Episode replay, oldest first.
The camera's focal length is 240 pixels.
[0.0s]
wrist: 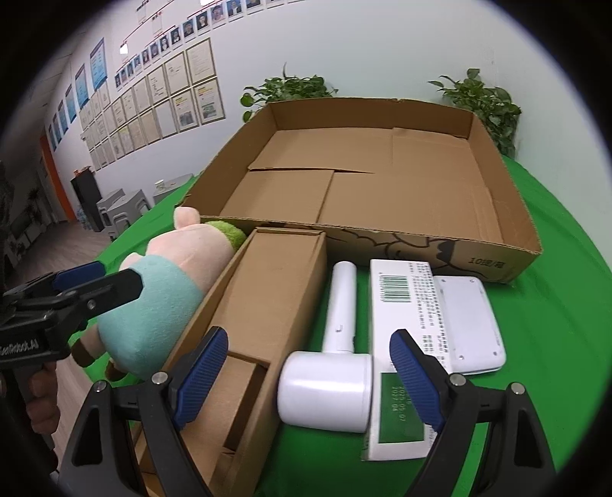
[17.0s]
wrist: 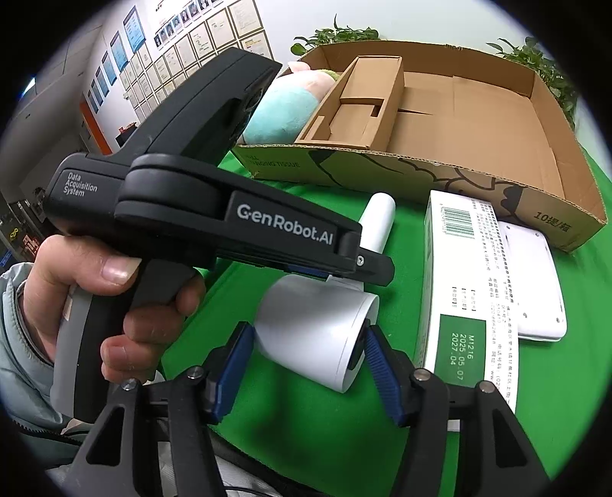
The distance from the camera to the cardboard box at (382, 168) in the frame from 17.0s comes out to 19.2 centimeters.
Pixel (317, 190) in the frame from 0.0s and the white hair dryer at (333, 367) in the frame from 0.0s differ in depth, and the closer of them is the white hair dryer at (333, 367) in the frame from 0.0s.
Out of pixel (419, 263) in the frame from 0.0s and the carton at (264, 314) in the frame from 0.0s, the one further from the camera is pixel (419, 263) in the frame from 0.0s.
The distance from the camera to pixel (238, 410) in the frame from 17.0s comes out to 13.2 centimeters.
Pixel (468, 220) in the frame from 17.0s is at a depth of 14.2 centimeters.
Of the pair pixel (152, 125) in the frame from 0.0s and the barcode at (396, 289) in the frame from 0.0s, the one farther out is pixel (152, 125) in the frame from 0.0s.
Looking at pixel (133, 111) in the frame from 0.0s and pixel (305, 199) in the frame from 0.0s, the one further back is pixel (133, 111) in the frame from 0.0s.
